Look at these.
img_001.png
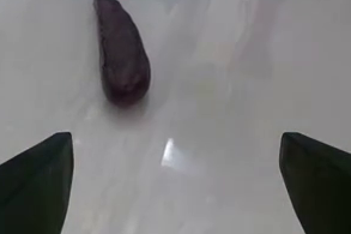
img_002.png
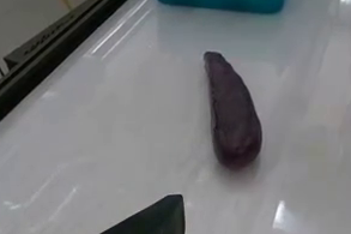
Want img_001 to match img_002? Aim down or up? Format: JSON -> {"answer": "up"}
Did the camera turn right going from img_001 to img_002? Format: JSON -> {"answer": "no"}
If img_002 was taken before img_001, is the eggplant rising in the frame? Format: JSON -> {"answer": "yes"}
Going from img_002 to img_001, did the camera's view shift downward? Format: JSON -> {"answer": "yes"}
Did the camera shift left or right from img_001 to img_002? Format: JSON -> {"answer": "left"}
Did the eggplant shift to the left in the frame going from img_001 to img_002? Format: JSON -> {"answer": "no"}
